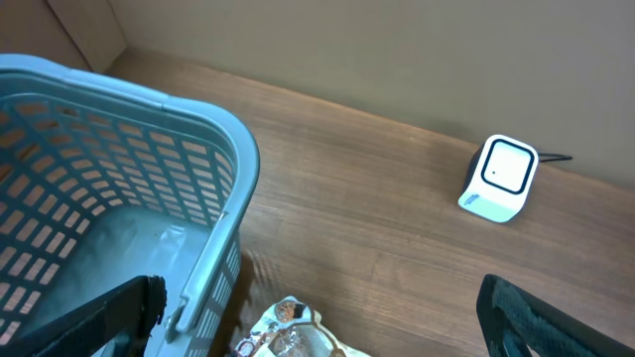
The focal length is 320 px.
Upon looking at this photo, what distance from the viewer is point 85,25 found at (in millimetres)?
609

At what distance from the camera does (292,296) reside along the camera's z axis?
1.570ft

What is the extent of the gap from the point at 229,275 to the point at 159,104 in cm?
20.5

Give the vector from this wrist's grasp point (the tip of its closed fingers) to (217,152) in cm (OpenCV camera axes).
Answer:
(-9.5, -6.0, 21.4)

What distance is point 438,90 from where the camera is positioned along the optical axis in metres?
0.591

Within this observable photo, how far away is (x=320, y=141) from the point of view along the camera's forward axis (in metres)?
0.626

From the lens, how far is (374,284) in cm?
49.6

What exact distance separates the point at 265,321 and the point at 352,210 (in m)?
0.226

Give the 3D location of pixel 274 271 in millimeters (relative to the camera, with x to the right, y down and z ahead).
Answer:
(-67, 141, 495)

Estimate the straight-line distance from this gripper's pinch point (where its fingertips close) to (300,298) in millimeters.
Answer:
409

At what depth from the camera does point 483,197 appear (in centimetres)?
52.8

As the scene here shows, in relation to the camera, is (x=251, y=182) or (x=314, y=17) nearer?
(x=251, y=182)

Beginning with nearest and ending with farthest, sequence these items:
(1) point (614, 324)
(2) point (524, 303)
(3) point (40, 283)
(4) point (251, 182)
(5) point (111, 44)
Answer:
(2) point (524, 303)
(4) point (251, 182)
(3) point (40, 283)
(1) point (614, 324)
(5) point (111, 44)

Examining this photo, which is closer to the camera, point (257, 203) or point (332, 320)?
point (332, 320)

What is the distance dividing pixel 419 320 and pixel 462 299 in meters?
0.080

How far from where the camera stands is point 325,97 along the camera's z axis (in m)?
0.683

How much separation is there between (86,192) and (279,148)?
12.20 inches

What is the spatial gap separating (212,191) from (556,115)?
0.583m

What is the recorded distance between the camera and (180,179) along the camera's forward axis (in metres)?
0.384

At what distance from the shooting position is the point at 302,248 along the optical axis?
0.516 m

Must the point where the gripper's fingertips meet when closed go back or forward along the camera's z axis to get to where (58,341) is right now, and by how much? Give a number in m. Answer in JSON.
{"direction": "back", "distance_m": 0.034}

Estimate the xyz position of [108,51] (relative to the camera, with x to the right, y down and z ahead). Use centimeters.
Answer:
(-44.5, -27.3, 67.6)

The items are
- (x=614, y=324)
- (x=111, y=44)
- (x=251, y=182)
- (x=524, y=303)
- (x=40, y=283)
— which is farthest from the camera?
(x=111, y=44)

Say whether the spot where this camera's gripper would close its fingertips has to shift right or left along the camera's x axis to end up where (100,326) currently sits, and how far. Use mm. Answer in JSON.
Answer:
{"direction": "left", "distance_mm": 48}

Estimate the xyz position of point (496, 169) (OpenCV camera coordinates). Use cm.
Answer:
(29.7, -1.7, 53.1)

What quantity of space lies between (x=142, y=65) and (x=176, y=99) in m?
0.511
